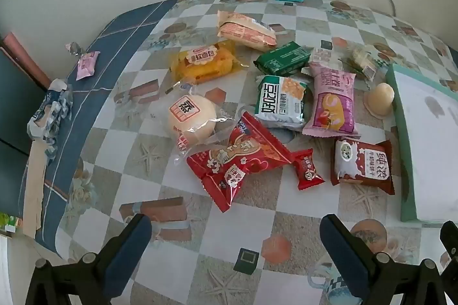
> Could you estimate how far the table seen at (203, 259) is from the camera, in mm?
~190 mm
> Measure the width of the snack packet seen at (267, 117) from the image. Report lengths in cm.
~5 cm
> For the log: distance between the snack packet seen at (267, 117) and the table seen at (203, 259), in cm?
~17 cm
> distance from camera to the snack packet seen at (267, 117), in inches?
~8 in
